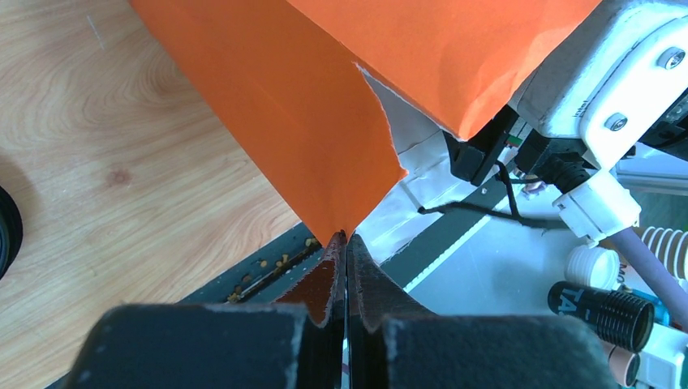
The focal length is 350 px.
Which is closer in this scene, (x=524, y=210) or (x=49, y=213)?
(x=49, y=213)

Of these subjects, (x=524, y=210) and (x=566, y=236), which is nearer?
(x=524, y=210)

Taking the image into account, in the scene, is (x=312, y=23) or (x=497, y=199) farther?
(x=497, y=199)

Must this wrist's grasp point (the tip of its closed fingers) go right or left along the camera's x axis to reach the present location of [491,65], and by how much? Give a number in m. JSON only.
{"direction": "right", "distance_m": 0.039}

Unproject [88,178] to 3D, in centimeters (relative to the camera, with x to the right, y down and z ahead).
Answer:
(-19.5, -1.4, 25.8)

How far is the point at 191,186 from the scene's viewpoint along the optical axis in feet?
0.981

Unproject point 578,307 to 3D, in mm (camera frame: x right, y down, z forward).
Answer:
(402, 193, 612)

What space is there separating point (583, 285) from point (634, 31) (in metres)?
0.680

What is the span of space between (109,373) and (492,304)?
623 millimetres

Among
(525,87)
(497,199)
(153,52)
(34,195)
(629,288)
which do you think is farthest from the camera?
(629,288)

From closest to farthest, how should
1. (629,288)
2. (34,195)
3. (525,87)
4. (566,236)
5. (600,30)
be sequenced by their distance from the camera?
(600,30) < (525,87) < (34,195) < (566,236) < (629,288)

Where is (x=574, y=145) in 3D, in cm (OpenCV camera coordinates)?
(7.6, -1.8, 11.7)

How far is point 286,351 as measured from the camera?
1.22 inches

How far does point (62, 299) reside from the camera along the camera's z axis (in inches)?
10.25

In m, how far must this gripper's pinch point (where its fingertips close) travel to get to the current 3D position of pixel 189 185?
0.203

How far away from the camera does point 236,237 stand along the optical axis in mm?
326

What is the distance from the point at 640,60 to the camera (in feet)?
0.309

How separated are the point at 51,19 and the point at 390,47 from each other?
26.5cm

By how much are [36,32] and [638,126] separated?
33.7 cm

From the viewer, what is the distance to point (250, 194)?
1.074 feet

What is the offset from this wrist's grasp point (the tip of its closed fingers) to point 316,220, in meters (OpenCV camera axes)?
(-0.014, -0.008, 0.009)

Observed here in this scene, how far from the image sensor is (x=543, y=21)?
3.53 inches

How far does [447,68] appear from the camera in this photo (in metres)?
0.095

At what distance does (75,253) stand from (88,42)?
155mm

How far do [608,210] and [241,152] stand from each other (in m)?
0.278

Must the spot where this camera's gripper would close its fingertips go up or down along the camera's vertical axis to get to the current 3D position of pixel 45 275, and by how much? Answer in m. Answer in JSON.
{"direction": "down", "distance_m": 0.039}

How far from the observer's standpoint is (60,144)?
247mm
